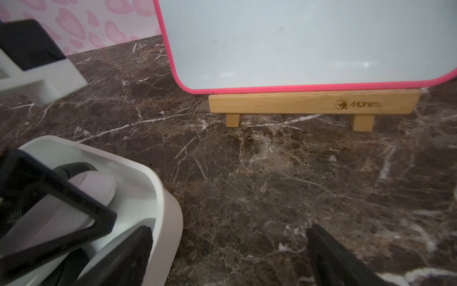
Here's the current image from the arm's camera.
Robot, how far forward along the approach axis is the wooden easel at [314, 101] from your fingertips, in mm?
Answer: 96 mm
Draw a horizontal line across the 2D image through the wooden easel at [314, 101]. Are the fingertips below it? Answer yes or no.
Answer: yes
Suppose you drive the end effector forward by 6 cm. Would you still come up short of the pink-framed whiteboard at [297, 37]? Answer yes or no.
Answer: yes
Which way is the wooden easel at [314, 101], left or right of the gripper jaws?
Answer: right
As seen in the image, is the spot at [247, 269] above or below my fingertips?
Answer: below
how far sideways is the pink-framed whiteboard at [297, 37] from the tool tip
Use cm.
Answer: 6.5 cm right
